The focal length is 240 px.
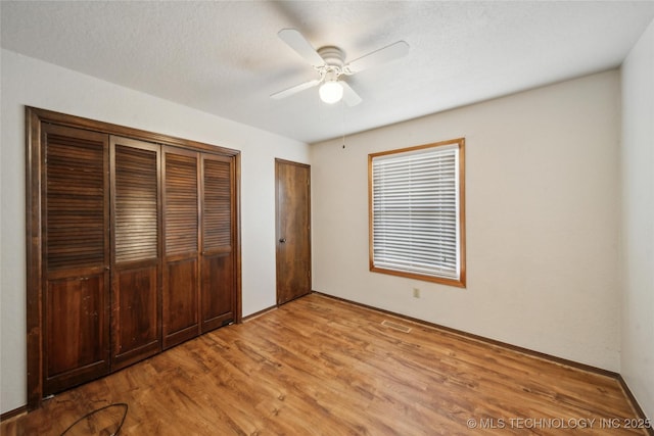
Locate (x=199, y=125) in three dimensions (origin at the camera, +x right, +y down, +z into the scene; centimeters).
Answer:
(-141, -103, 272)

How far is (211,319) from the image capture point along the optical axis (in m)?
2.84

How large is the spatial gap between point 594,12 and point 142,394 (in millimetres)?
3902

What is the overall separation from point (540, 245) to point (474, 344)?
1.18 m

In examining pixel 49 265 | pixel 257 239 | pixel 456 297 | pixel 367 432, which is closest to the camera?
pixel 367 432

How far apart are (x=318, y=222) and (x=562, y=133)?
10.0ft

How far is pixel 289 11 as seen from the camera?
1.37 meters

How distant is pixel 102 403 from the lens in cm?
179

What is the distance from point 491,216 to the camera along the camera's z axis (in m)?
2.52

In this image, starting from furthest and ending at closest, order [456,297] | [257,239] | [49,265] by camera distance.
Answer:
[257,239]
[456,297]
[49,265]

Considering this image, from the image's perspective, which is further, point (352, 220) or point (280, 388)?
point (352, 220)

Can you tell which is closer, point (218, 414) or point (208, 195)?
point (218, 414)

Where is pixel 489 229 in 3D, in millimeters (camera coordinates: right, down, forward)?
(1686, 116, 2529)

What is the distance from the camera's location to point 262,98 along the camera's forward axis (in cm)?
243

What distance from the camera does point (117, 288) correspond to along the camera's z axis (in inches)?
85.3

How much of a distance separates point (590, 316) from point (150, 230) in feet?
13.1

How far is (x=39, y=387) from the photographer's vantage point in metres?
1.76

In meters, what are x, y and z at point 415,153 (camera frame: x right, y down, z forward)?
(1.10, -0.80, 3.04)

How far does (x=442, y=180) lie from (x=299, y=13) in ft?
7.26

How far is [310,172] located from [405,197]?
5.62 ft

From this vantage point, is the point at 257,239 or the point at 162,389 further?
the point at 257,239

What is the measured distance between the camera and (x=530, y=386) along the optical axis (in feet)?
6.27

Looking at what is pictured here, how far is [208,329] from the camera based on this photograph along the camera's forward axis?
2816mm
